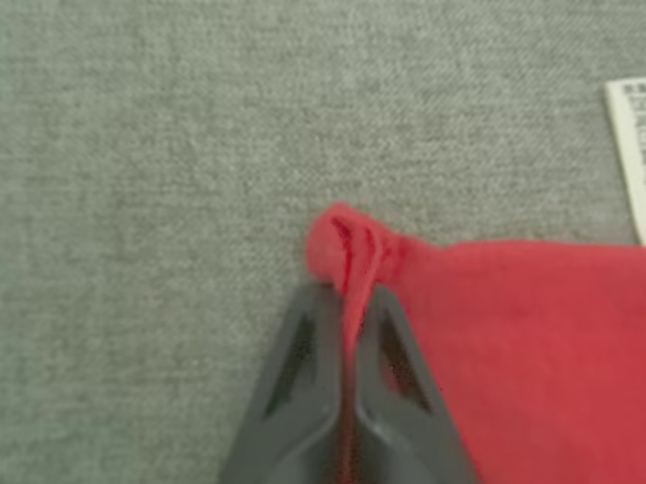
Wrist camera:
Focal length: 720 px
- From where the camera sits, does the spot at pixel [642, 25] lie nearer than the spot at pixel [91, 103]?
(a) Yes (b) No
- (b) No
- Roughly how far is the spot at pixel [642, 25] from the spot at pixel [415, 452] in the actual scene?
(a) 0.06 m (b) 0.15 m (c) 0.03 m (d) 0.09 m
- (d) 0.09 m
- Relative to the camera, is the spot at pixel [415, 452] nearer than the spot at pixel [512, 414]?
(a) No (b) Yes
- (b) Yes
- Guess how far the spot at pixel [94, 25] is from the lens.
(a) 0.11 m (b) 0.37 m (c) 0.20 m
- (a) 0.11 m
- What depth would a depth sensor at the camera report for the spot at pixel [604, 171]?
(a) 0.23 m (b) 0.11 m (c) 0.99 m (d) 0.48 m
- (b) 0.11 m
